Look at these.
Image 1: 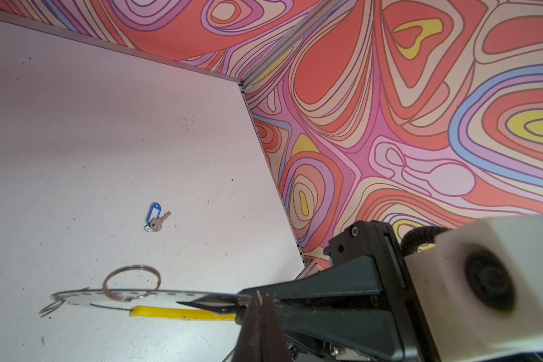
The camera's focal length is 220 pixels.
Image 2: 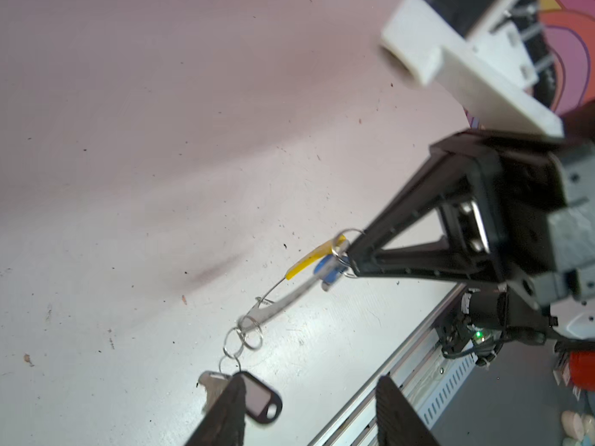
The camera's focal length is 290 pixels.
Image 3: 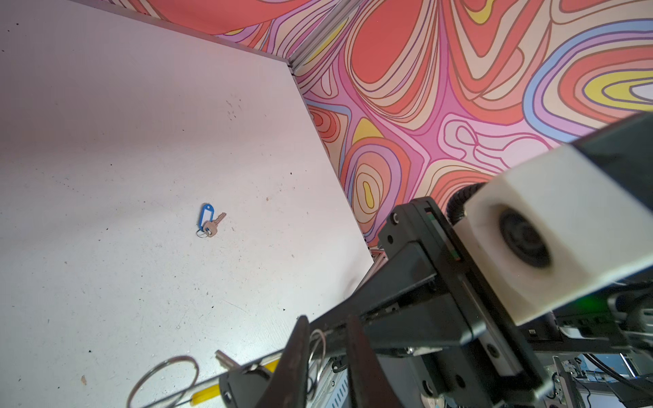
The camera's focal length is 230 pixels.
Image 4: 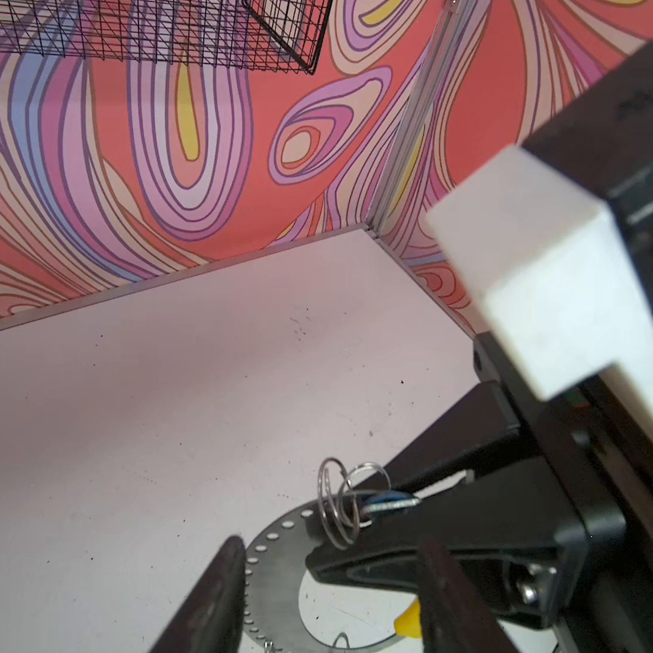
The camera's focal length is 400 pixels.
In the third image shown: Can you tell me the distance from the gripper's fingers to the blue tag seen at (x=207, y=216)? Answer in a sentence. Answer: The blue tag seen at (x=207, y=216) is located 388 mm from the end effector's fingertips.
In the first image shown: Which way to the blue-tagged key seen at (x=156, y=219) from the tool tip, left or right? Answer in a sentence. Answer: With respect to the fingers, the blue-tagged key seen at (x=156, y=219) is located on the left.
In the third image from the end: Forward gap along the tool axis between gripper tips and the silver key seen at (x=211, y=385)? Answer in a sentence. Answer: The gripper's remaining advance to be level with the silver key seen at (x=211, y=385) is 134 mm.
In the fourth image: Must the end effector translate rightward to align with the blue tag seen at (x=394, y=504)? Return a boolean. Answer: True
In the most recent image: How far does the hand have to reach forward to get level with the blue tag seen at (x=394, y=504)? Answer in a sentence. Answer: Counting only the direction the gripper points, the blue tag seen at (x=394, y=504) is ahead of the jaw tips by 25 mm.
